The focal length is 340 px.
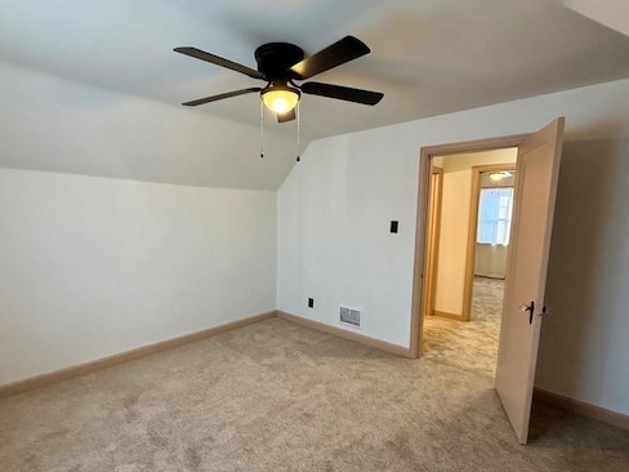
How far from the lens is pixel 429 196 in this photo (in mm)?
3350

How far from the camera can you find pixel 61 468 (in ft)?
5.82

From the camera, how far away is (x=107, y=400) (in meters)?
2.48

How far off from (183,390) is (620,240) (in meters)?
3.39

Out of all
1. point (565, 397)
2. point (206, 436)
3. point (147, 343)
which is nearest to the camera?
point (206, 436)

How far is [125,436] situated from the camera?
2.07m

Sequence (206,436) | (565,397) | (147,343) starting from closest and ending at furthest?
(206,436) → (565,397) → (147,343)

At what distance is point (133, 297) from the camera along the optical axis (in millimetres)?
3240

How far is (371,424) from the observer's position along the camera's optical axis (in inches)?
90.0

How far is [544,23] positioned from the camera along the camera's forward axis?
67.1 inches

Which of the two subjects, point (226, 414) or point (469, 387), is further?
point (469, 387)

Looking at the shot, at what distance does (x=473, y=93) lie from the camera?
8.63ft

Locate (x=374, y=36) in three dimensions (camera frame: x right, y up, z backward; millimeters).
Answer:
(305, 1020, -1833)

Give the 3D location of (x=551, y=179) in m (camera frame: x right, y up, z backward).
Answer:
(1.37, 0.32, -2.04)

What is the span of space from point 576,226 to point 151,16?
2966 mm

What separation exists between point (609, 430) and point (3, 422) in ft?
13.6

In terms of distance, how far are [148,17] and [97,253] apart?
2.16 metres

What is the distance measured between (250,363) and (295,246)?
1661mm

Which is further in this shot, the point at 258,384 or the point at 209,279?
the point at 209,279

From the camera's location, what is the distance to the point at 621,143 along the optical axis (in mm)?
2382

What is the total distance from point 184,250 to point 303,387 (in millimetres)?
1933

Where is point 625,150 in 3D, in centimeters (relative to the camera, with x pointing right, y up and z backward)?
(206, 56, -237)

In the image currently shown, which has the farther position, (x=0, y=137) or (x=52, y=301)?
(x=52, y=301)
